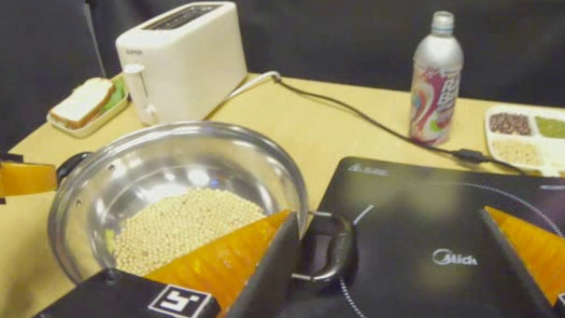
In camera coordinates, the induction cooktop near (434, 271) has a depth of 0.263 m.
Pixel (223, 185) has a depth from the camera of 0.400 m.
Of pixel (159, 236) and pixel (314, 45), the more distant from the viewpoint is pixel (314, 45).
The camera sees pixel (309, 306) at a depth of 0.259 m.
The nearer to the camera, of pixel (412, 161) and pixel (400, 190), is pixel (400, 190).
